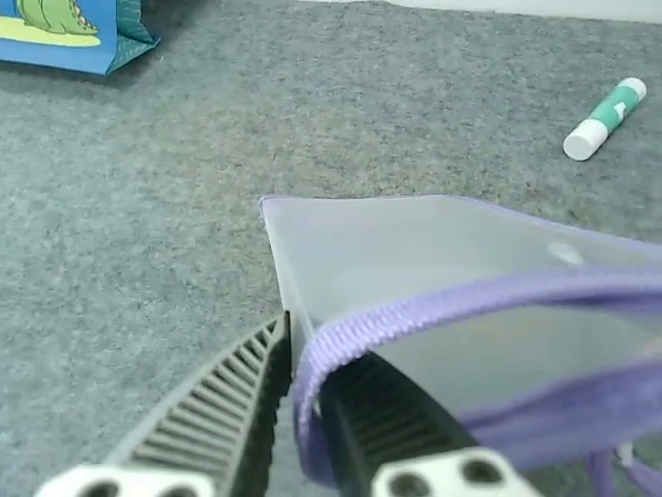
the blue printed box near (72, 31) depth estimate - 416 mm
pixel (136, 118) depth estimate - 391 mm
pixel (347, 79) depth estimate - 405 mm
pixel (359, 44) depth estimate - 435 mm
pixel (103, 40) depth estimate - 412 mm
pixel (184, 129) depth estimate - 380 mm
